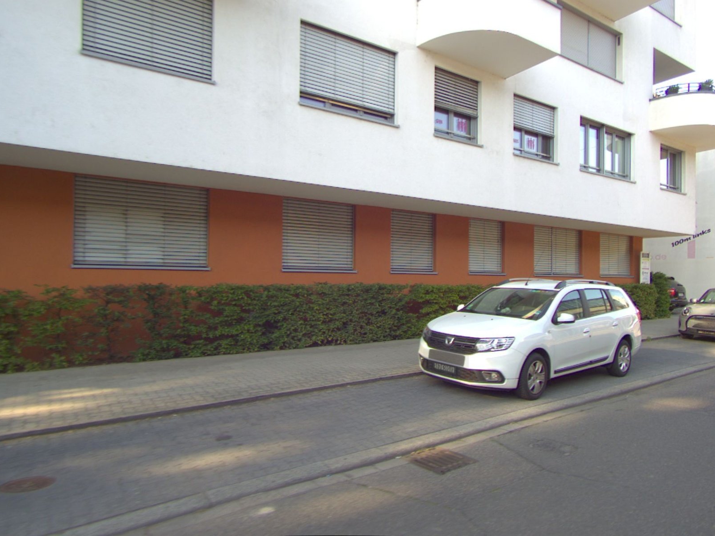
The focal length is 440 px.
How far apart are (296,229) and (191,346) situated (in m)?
3.39

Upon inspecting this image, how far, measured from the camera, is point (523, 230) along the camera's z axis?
14218 millimetres

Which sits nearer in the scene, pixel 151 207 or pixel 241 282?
pixel 151 207

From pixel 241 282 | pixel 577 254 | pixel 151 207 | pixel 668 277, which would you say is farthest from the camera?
pixel 668 277

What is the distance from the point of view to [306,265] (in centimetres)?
999

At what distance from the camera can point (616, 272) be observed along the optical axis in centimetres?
1753

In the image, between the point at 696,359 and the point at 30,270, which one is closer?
the point at 30,270

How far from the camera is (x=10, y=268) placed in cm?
688

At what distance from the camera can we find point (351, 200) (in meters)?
10.3

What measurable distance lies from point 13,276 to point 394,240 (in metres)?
8.03

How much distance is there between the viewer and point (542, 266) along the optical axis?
14.9 meters

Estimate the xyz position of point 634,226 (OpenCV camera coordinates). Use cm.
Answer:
(962, -137, 1578)

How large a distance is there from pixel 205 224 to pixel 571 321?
6676 millimetres

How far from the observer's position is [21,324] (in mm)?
6971

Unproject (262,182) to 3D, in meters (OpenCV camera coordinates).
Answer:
(-1.80, -1.56, 8.24)

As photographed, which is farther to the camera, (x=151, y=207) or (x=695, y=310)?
(x=695, y=310)

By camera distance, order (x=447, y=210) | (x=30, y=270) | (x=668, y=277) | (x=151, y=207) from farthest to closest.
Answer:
(x=668, y=277) > (x=447, y=210) > (x=151, y=207) > (x=30, y=270)

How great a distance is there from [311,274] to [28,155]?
555 centimetres

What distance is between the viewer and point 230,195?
29.3 feet

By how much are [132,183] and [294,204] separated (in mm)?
3337

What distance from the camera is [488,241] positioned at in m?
13.5

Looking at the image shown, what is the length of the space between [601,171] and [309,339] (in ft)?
36.5

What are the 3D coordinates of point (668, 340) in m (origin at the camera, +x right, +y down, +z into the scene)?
(7.96, 1.79, 11.64)
